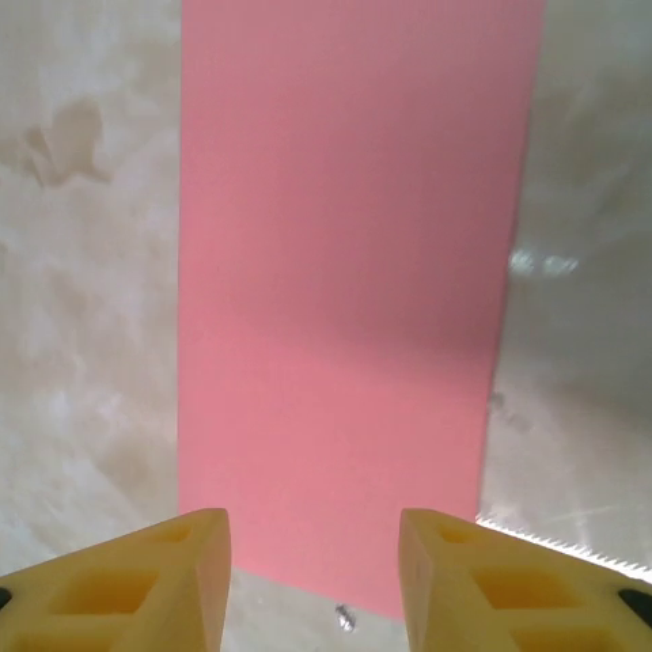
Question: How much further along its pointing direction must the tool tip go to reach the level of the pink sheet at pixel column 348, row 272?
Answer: 6.4 centimeters

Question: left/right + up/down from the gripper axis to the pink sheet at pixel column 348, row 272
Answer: 0.9 centimeters to the right, 2.5 centimeters up

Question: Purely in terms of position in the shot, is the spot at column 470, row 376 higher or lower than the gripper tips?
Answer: higher

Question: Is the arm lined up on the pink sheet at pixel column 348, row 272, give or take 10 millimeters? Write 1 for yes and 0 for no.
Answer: 0

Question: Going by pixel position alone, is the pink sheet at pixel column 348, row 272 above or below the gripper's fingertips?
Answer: above

